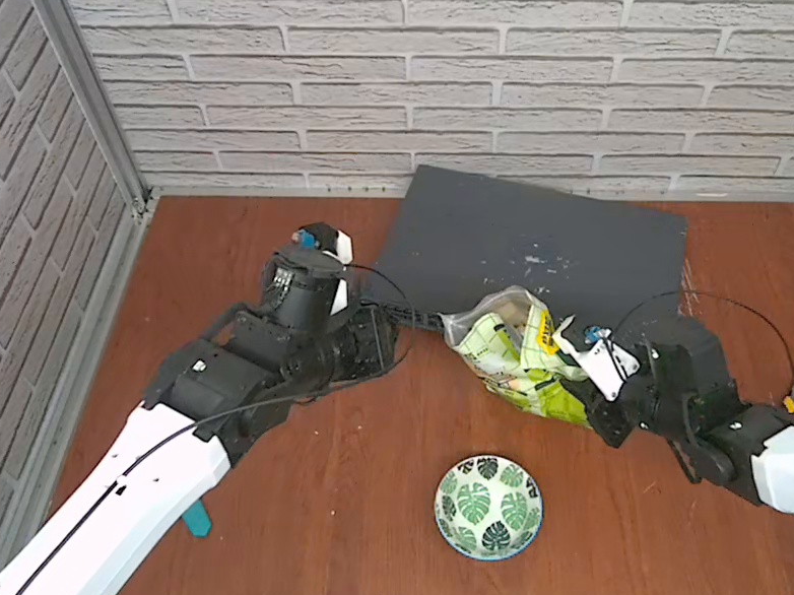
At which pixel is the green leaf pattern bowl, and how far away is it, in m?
(489, 508), 0.890 m
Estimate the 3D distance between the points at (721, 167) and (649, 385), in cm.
61.1
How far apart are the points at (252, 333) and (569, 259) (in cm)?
63.1
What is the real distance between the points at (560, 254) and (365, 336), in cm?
51.2
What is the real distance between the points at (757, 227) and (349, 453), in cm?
74.3
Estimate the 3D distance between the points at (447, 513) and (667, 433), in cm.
28.9
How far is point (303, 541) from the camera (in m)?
0.876
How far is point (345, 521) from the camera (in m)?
0.884
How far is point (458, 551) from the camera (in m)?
0.805
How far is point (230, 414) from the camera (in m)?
0.493
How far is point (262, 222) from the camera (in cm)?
120.4
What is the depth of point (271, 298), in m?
0.554
